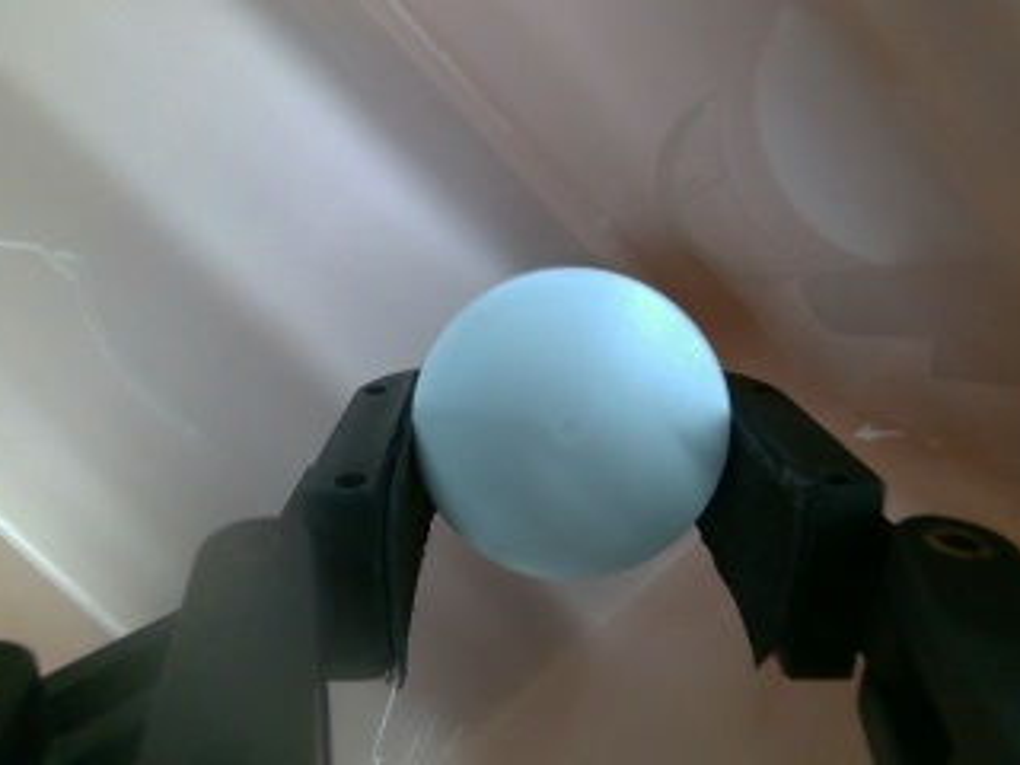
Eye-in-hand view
**Question:** Determine whether the white ball is wider than 20 mm. True or false?
**Answer:** true

**Question:** How far from the camera would you say the white ball is?
**Answer:** 83 mm

